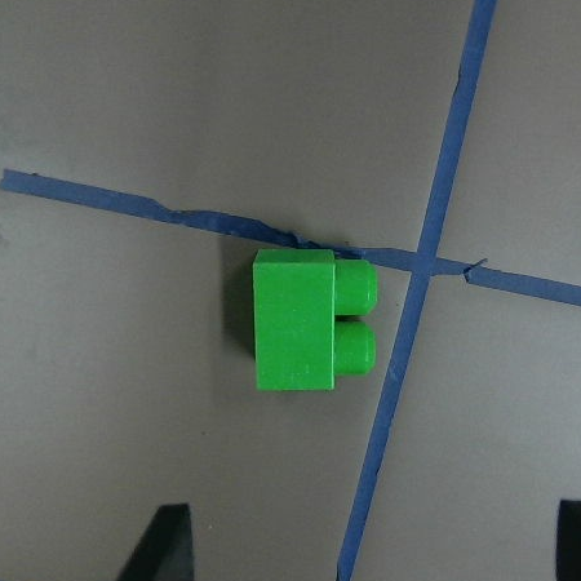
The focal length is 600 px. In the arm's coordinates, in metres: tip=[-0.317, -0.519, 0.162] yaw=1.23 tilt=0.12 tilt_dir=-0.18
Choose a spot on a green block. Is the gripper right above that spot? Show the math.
Green block: at (307, 288)
Where the gripper would land: (347, 367)
Error right in the image ≈ -0.017 m
Error up in the image ≈ 0.040 m
Image right, in the arm's axes = (cos(yaw), sin(yaw)) = (cos(1.23), sin(1.23)) = (0.334, 0.942)
Image up, in the arm's axes = (-sin(yaw), cos(yaw)) = (-0.942, 0.334)
Move = error right × image right + error up × image up = -0.017 × (0.334, 0.942) + 0.040 × (-0.942, 0.334) = (-0.043, -0.003) m
New position = tip + move = (-0.317, -0.519) + (-0.043, -0.003) = (-0.360, -0.522) m
Length of the move = √((-0.043)² + (-0.003)²) = 0.043 m
Lined up (within 0.02 m)? 0.043 ≥ 0.02, so no
